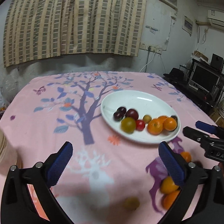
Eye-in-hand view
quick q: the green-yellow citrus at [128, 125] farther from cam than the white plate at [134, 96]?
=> no
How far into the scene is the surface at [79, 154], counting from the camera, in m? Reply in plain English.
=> Measured from the camera, the surface at [79, 154] is 0.208 metres away.
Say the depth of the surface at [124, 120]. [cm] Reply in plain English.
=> Relative to the camera, the surface at [124, 120] sits at a depth of 25.6 centimetres.
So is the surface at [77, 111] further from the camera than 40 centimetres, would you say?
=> no
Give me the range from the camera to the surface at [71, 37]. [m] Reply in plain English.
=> The surface at [71, 37] has a depth from the camera of 0.720 metres.
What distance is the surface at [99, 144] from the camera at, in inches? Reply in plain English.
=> The surface at [99, 144] lies at roughly 9.2 inches from the camera.
